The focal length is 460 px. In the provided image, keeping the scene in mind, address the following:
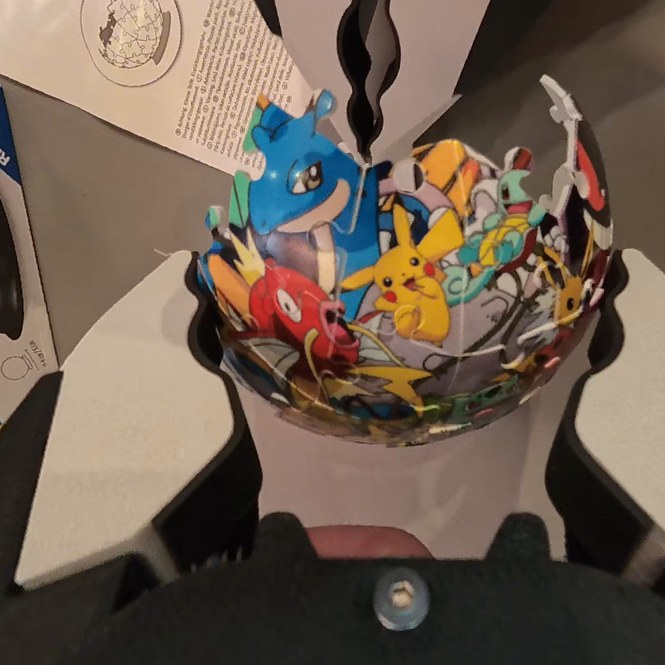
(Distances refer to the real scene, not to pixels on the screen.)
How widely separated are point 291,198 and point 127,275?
193 millimetres

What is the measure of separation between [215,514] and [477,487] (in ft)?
0.63

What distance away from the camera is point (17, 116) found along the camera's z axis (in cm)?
23.9

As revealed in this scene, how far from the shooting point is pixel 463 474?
0.23 m

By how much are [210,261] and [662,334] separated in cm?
9.3

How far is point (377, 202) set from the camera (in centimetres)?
8.0

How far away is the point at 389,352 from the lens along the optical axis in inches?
3.57

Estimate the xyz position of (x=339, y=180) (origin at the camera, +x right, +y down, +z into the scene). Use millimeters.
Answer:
(2, -27, 80)

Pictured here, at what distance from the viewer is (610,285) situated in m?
0.10

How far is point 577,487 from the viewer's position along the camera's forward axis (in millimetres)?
67

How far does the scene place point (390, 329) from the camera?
0.09m

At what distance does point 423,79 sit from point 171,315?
0.10 meters

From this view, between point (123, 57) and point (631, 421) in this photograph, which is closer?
point (631, 421)

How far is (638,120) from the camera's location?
0.529ft

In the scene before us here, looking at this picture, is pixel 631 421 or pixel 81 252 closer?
pixel 631 421

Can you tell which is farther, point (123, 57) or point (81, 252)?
point (81, 252)

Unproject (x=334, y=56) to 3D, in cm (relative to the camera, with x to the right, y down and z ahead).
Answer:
(0.1, -8.5, 13.4)

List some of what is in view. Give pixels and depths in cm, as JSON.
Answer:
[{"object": "white instruction sheet", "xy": [140, 35], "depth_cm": 20.8}]
